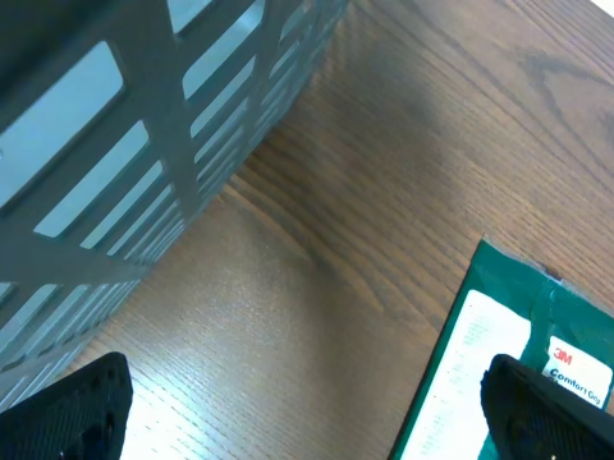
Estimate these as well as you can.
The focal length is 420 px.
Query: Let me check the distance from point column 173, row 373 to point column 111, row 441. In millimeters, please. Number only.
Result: 185
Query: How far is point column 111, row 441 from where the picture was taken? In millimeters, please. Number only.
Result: 89
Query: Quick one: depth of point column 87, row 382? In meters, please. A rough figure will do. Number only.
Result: 0.08
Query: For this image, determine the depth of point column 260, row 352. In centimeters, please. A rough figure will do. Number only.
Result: 27
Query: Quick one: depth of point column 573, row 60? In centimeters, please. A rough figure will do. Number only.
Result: 36
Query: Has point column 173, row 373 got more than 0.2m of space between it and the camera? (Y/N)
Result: Y
